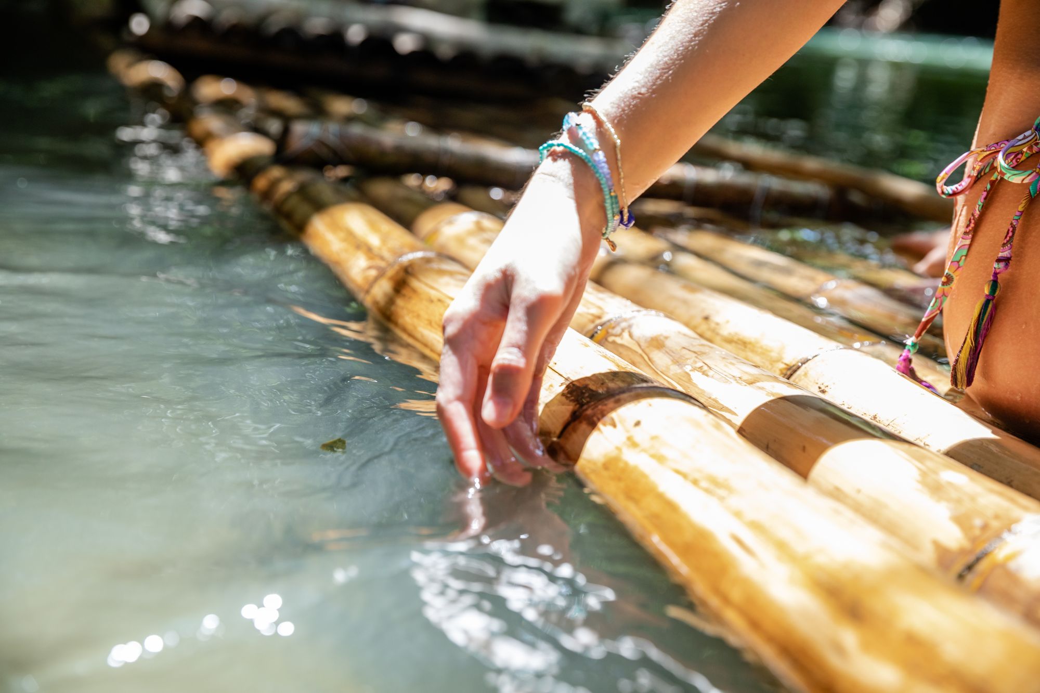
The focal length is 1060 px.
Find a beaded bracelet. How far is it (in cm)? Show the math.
Position in the image: (597, 170)
Edges: (563, 117), (615, 249)
Apparent span = √((615 − 563)² + (249 − 117)²) = 142 px
Real span ≈ 6.2 cm
Depth = focal length × real span / apparent span = 1060 × 6.2 / 142 = 46.3 cm
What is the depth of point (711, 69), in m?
0.467
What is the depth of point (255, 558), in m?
0.428
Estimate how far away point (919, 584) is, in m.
0.363
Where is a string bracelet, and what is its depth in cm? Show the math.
Position in the image: (616, 155)
Edges: (589, 101), (631, 226)
Apparent span = √((631 − 589)² + (226 − 101)²) = 132 px
Real span ≈ 6.0 cm
Depth = focal length × real span / apparent span = 1060 × 6.0 / 132 = 48.2 cm
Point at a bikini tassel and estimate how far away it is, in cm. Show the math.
Position in the image: (974, 338)
Edges: (957, 387), (995, 279)
Apparent span = √((995 − 957)² + (387 − 279)²) = 114 px
Real span ≈ 5.7 cm
Depth = focal length × real span / apparent span = 1060 × 5.7 / 114 = 53.0 cm
